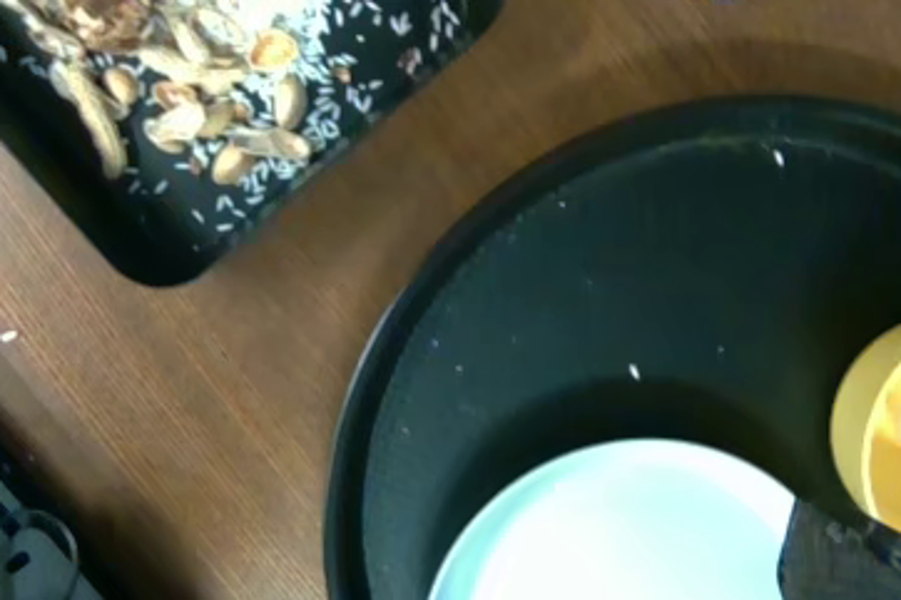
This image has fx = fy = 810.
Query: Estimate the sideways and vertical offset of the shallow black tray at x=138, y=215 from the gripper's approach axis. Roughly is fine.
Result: left 11 cm; down 6 cm
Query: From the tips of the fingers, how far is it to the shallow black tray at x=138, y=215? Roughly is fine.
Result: 28 cm
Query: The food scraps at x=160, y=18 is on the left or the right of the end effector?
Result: left
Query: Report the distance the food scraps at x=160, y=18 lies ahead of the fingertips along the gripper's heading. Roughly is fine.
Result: 27 cm
